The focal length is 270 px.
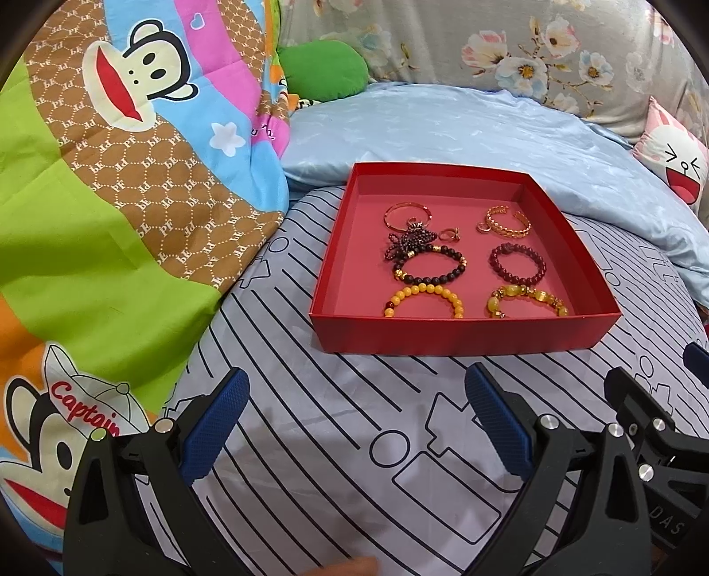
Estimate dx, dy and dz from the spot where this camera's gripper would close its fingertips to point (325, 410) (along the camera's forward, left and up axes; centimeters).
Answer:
(4.3, 2.0, -4.9)

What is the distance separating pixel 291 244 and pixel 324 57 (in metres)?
0.82

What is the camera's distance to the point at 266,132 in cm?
39.3

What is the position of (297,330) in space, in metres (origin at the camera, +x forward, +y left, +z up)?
(0.219, 0.047, -0.035)

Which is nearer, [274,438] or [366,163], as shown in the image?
[274,438]

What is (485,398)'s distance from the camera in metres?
0.08

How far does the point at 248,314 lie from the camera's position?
9.20 inches

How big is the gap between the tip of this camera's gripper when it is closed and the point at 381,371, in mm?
67

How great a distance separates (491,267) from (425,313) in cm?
9.3

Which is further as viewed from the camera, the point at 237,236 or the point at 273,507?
the point at 237,236

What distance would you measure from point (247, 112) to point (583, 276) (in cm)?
51.1

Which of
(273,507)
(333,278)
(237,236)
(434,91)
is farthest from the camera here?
(434,91)

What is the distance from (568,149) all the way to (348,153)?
1.695 ft

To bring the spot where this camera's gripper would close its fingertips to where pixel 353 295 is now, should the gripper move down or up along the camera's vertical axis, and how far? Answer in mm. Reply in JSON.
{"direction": "up", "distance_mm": 28}

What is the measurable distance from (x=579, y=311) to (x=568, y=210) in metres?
0.20

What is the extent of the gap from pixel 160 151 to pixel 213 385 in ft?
0.86

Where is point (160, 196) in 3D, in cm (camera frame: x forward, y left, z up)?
(22.3, 20.5, 9.6)

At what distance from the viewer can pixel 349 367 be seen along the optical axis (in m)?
0.19

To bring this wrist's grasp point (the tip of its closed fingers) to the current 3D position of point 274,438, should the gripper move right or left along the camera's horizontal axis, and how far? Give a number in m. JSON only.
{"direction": "left", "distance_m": 0.054}

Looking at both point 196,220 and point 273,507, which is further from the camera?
point 196,220

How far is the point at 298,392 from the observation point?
183 mm

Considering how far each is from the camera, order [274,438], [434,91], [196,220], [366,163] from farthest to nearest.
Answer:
[434,91] > [366,163] > [196,220] > [274,438]

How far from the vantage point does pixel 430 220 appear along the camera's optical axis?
0.991ft

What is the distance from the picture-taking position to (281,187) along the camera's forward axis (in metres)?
0.35

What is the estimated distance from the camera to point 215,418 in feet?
0.24

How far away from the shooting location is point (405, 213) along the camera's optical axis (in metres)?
0.32

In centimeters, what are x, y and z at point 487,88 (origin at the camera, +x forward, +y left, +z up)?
(75.5, -51.4, 77.2)
